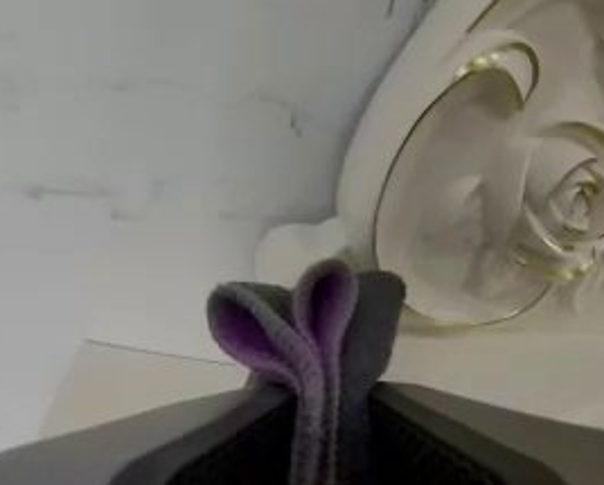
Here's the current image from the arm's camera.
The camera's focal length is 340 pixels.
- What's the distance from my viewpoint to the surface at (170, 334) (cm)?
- 21.6 cm, roughly.
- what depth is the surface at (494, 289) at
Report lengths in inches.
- Roughly 6.1 in.
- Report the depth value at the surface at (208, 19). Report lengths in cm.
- Its depth is about 11.2 cm.
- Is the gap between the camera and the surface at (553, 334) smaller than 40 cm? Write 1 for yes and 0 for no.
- 1
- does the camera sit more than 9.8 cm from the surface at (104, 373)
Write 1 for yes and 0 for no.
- 1
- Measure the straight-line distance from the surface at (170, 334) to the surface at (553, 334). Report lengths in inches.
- 9.9 in or so.
